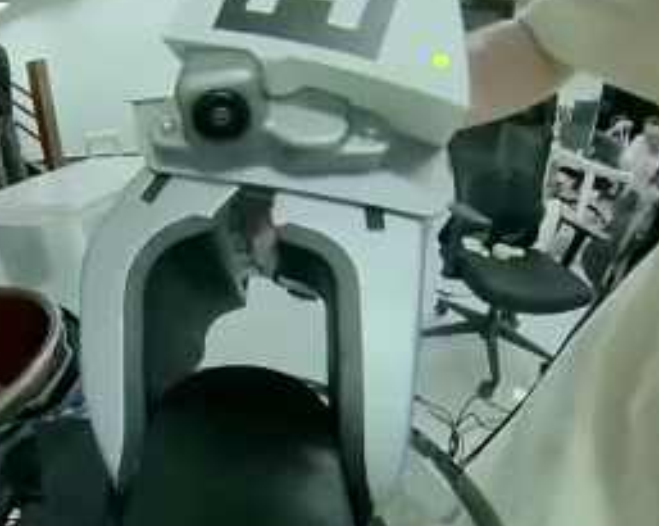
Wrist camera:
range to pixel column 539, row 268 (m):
1.60
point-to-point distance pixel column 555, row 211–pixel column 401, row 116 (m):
3.47
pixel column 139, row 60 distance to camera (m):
3.86
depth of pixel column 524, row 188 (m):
1.73
